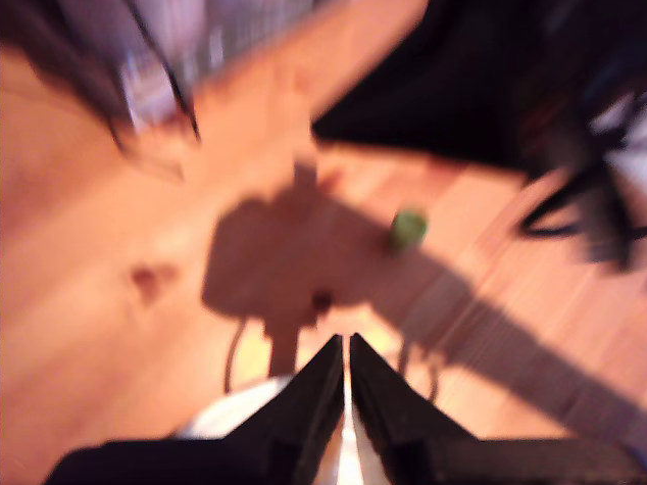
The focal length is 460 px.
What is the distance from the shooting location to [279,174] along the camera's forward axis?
0.369m

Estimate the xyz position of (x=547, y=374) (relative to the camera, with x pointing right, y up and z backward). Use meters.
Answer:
(0.175, -0.103, -0.357)

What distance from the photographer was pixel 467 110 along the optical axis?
166 mm

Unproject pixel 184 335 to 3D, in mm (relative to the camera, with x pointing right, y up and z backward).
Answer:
(-93, -63, -312)

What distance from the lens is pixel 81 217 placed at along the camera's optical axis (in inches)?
12.78

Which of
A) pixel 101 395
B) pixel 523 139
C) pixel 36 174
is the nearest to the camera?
pixel 523 139

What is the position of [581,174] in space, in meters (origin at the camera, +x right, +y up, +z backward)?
(0.089, 0.024, -0.158)

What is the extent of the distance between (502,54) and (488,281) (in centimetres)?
26.3

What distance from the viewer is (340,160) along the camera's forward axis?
385 mm

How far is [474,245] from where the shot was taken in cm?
38.4

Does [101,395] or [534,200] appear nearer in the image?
[101,395]

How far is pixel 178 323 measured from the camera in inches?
12.35

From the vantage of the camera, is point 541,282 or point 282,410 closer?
point 282,410

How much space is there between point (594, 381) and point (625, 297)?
85 mm

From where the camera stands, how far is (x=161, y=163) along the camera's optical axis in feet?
1.151

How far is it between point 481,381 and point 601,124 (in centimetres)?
25.0

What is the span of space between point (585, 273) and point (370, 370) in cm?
36.4

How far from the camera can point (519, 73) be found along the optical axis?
5.85 inches

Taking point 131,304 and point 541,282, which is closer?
point 131,304

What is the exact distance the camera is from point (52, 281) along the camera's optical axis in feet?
1.007

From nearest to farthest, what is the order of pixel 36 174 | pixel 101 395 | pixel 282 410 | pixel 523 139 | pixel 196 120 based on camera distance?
pixel 282 410
pixel 523 139
pixel 101 395
pixel 36 174
pixel 196 120

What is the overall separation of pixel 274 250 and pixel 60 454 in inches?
7.16

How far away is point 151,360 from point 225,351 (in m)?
0.046
